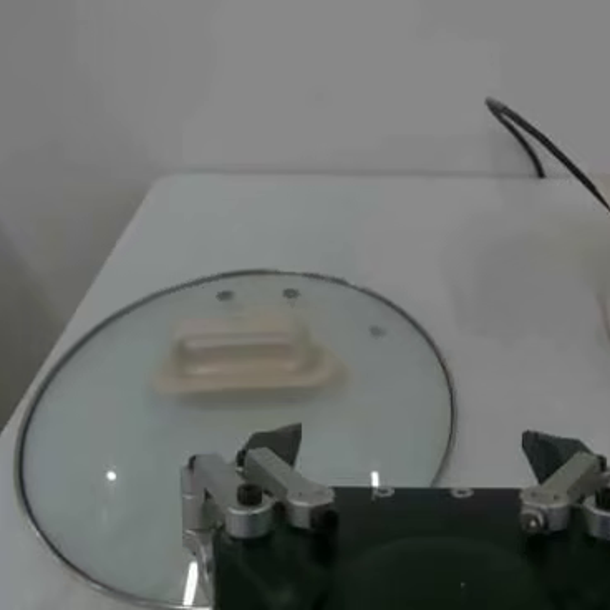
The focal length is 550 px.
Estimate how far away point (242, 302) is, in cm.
44.2
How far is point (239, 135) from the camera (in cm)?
61.0
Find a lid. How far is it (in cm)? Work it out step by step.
Position in the image: (151, 396)
Edges: (30, 518), (418, 326)
Size in the image = sqrt((418 - 30)**2 + (518 - 326)**2) = 433 px
Real size ~ 28.0 cm
Depth = focal length * real size / size in the image = 550 * 28.0 / 433 = 35.6 cm
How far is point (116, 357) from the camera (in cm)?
39.6
